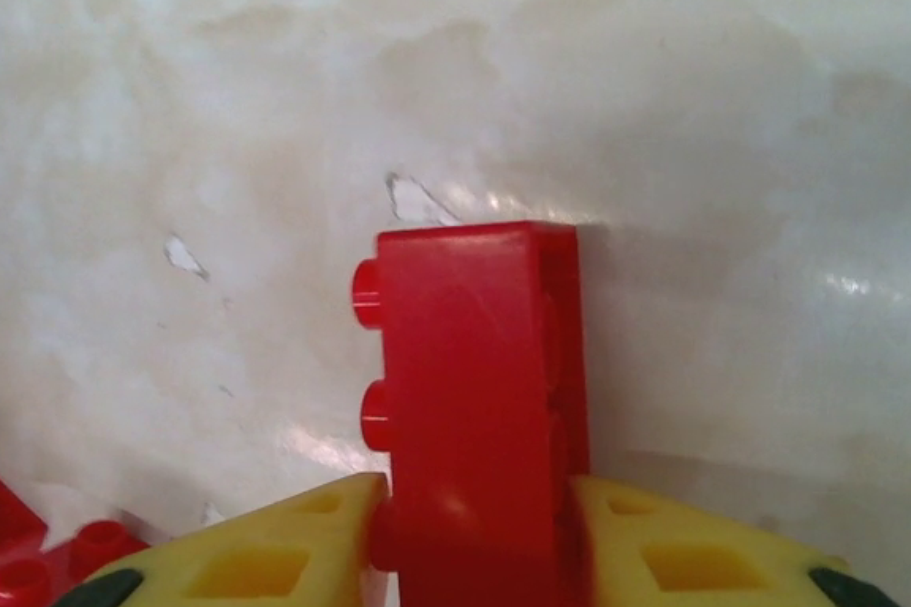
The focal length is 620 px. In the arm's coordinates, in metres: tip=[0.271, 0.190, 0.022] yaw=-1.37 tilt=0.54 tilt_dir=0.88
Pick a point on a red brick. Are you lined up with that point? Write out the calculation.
Red brick: pixel (481, 408)
Going straight down, the gripper lands at: (477, 505)
Gap right in the image ≈ 0.007 m
Gap up in the image ≈ 0.020 m
Image right, in the arm's axes = (cos(yaw), sin(yaw)) = (cos(-1.37), sin(-1.37)) = (0.199, -0.980)
Image up, in the arm's axes = (-sin(yaw), cos(yaw)) = (0.980, 0.199)
Move = gap right * image right + gap up * image up = 0.007 * (0.199, -0.980) + 0.020 * (0.980, 0.199) = (0.021, -0.003) m
New position = tip + move = (0.271, 0.190) + (0.021, -0.003) = (0.292, 0.187) m
Length of the move = sqrt(0.021^2 + (-0.003)^2) = 0.021 m
Lined up (within 0.02 m)? 0.021 >= 0.02, so no
